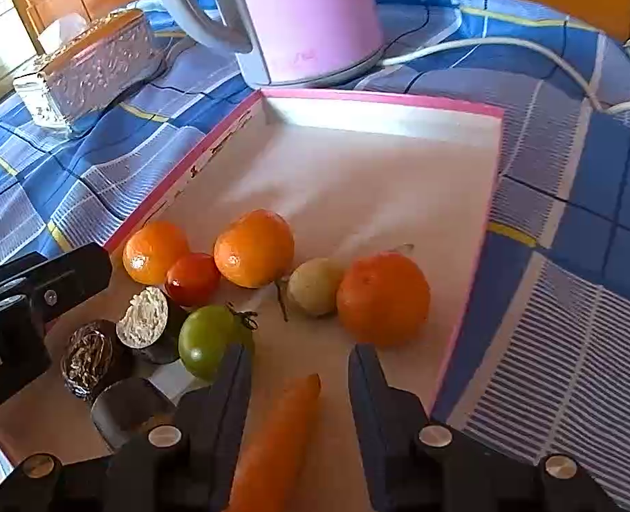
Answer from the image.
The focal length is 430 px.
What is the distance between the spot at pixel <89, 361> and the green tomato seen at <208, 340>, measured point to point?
0.066 metres
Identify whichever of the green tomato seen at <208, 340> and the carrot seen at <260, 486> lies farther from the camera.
the green tomato
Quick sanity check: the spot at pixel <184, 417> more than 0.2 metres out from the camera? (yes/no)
no
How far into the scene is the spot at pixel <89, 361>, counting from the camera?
0.179 metres
